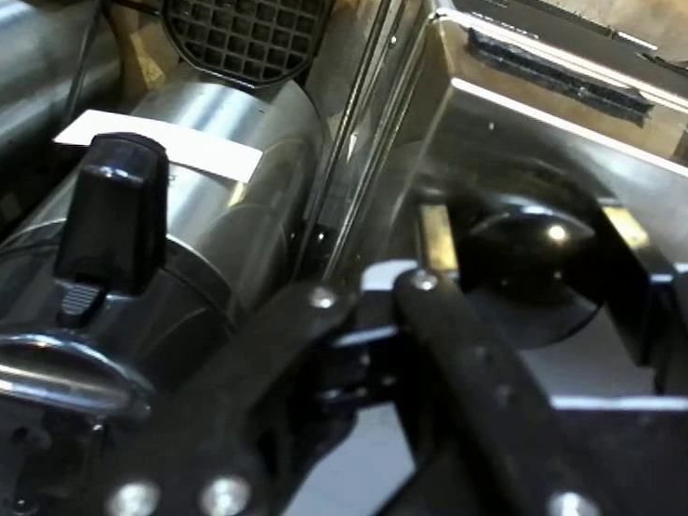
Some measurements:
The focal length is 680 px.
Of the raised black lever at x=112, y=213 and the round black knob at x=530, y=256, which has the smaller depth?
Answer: The round black knob, I think.
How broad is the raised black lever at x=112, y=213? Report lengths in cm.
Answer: I'd say 3.8cm.
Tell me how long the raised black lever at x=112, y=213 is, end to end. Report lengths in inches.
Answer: My estimate is 2.7in.
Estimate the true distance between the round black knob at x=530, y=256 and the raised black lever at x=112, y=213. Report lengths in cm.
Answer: Just about 17.2cm.
